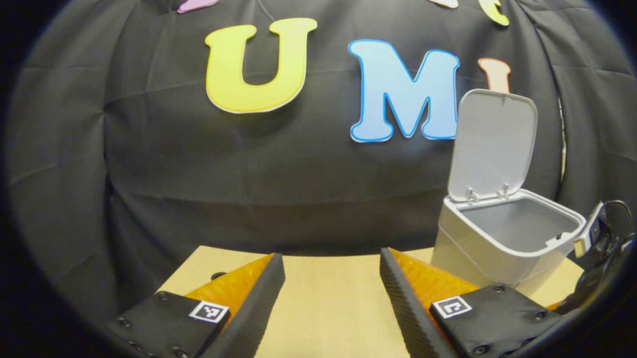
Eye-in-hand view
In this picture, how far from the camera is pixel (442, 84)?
51.5 centimetres
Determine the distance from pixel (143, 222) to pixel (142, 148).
30.8 centimetres
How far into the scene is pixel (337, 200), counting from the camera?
58.7 centimetres
